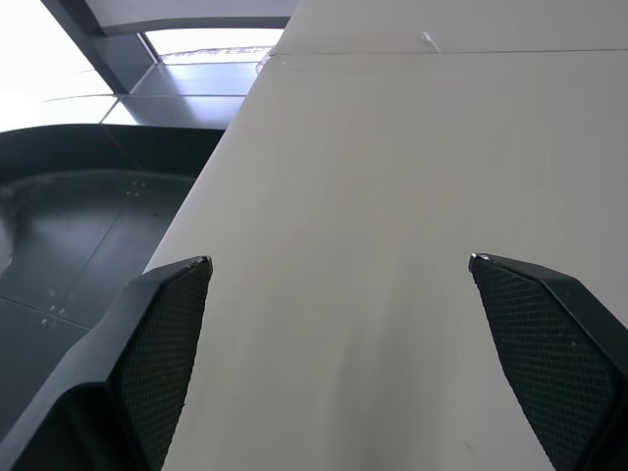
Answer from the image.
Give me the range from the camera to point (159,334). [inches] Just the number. 3
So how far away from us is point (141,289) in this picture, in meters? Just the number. 0.07
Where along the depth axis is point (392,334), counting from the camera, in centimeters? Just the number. 17
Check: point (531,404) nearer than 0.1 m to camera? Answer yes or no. Yes.
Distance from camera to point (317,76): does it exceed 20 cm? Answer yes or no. Yes.
